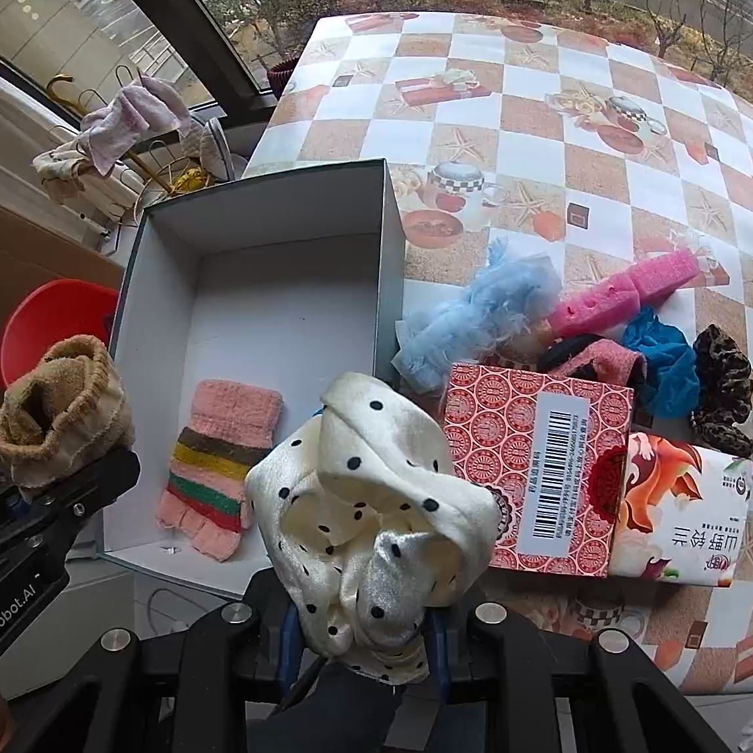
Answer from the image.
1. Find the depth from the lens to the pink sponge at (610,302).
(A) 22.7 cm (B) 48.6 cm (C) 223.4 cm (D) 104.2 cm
A
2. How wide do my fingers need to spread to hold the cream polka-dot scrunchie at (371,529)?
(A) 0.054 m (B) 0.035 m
A
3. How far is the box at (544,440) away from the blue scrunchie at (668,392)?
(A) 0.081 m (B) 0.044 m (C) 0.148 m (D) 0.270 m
C
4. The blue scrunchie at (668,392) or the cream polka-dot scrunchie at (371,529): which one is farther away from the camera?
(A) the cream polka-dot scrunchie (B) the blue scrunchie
B
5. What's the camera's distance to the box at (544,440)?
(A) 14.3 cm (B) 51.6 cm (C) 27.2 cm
A
